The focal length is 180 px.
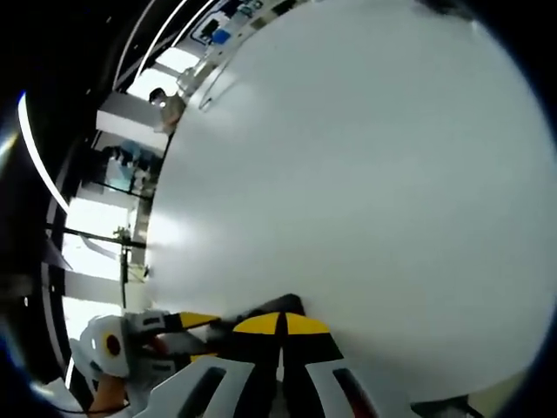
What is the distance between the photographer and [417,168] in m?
0.095

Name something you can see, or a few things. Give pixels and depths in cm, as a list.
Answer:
- remote (282, 305): 12.9 cm

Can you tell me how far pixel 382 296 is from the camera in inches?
3.87

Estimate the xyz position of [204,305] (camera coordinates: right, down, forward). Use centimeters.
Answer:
(-11.0, 11.5, 23.3)

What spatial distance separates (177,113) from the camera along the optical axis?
1655mm

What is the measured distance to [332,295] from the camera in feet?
0.398

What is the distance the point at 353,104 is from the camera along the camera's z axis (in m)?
0.135

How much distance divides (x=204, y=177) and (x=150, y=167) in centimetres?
241.1

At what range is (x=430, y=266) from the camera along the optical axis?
8.2 cm

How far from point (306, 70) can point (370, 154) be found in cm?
18.0

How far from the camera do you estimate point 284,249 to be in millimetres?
159

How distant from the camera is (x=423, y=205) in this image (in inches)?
3.57

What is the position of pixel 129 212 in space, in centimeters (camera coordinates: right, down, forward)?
(-287.2, -23.9, 263.4)

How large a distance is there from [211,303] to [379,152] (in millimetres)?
252

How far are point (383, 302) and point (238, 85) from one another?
488 mm

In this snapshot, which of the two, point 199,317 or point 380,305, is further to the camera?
point 199,317

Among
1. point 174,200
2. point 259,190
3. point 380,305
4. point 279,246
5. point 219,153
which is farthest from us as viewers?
point 174,200
